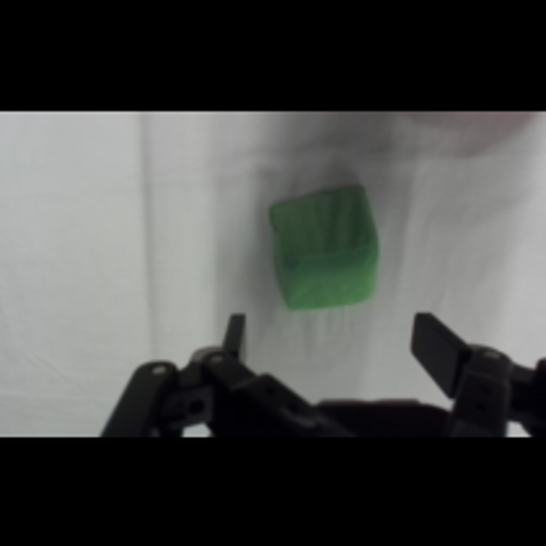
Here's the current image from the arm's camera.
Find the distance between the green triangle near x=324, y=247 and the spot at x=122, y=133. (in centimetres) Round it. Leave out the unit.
20
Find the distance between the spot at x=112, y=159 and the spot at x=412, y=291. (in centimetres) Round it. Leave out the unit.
29
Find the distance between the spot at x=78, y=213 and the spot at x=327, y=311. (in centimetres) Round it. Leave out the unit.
24
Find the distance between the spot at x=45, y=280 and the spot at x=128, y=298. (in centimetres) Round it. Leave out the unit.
8
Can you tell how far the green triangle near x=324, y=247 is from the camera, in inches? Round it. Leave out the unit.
9
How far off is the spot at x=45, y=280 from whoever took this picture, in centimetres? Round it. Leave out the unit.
30
